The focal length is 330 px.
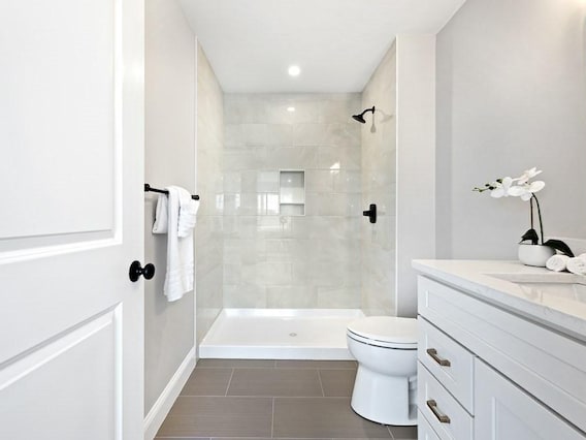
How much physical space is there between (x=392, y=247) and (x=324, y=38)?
1.65 m

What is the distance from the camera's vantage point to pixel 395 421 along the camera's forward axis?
6.01ft

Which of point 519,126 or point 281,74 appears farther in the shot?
point 281,74

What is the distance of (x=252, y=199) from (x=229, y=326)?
1.33 meters

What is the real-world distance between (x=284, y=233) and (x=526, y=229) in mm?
2354

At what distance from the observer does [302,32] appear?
2370 millimetres

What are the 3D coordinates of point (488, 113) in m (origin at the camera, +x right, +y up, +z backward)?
(1.07, 0.58, -1.85)

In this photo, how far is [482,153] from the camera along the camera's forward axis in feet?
6.25

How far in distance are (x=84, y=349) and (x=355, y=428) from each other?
1.58m

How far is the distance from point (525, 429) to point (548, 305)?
1.01ft

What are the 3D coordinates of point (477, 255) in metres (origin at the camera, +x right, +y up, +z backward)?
(1.04, -0.20, -1.92)

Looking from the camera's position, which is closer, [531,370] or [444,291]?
[531,370]

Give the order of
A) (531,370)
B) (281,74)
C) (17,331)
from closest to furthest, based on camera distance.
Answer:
(17,331) < (531,370) < (281,74)

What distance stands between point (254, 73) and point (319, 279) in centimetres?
218

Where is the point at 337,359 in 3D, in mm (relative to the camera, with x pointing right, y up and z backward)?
(353, -1111, -2641)

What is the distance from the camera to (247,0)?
2.00 meters

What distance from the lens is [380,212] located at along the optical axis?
2.88m

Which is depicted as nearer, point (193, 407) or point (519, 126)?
point (519, 126)

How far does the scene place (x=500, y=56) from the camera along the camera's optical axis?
1754mm

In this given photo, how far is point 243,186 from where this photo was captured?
3.59 m

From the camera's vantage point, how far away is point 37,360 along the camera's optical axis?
58 cm

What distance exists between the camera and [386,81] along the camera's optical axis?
2731 millimetres

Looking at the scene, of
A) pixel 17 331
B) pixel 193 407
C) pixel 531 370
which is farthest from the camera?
pixel 193 407
